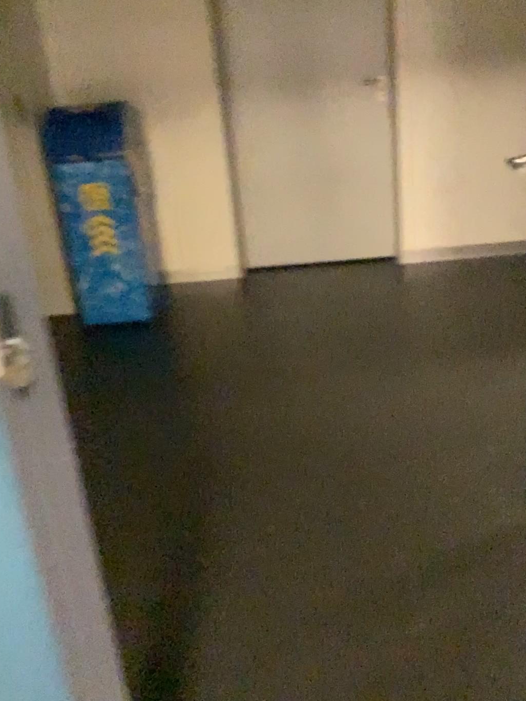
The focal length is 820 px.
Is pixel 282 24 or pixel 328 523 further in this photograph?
pixel 282 24

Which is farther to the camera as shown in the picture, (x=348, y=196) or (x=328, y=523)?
(x=348, y=196)

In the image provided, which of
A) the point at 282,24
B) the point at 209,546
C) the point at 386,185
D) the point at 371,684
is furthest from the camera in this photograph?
the point at 386,185

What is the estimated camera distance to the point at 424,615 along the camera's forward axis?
81.5 inches

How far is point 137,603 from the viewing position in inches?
86.9

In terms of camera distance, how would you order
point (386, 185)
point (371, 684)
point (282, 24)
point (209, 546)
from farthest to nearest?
1. point (386, 185)
2. point (282, 24)
3. point (209, 546)
4. point (371, 684)

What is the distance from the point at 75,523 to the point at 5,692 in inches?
17.5

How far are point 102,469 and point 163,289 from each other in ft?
6.64

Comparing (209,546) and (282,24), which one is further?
(282,24)

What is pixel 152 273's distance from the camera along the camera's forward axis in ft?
16.0

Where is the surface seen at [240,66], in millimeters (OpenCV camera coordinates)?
(-125, -1577, 4554)

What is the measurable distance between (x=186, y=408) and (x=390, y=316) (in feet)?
4.13

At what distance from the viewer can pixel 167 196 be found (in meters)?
4.72

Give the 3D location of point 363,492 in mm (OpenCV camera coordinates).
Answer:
(321, 454, 2624)

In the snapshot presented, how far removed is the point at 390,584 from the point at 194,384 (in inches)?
61.2

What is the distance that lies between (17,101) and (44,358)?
3.34 m

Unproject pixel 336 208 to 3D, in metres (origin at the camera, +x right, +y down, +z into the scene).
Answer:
(0.44, -0.84, 4.86)

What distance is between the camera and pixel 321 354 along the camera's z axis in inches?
145

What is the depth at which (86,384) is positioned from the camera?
11.8ft

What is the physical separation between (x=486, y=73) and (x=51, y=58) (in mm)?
2325

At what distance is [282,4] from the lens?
4426mm

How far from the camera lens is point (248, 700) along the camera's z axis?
1.86 metres

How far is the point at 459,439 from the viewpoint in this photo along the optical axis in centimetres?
287
